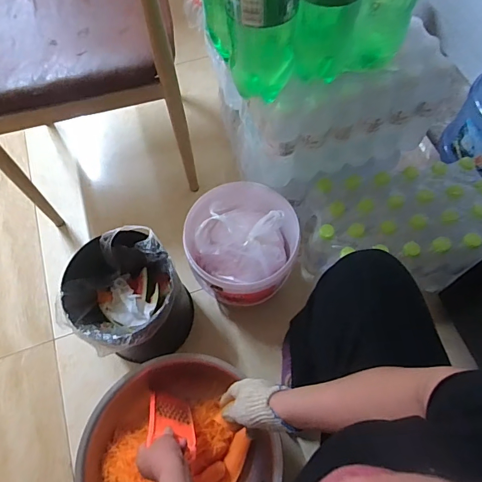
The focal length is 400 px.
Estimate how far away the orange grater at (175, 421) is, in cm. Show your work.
Opposite edges: (152, 392), (193, 460)
Real size ≈ 14.9 cm
Size in the image = √((193 - 152)² + (460 - 392)²) = 79 px
Distance from the camera = focal length × real size / size in the image = 400 × 14.9 / 79 = 75.4 cm
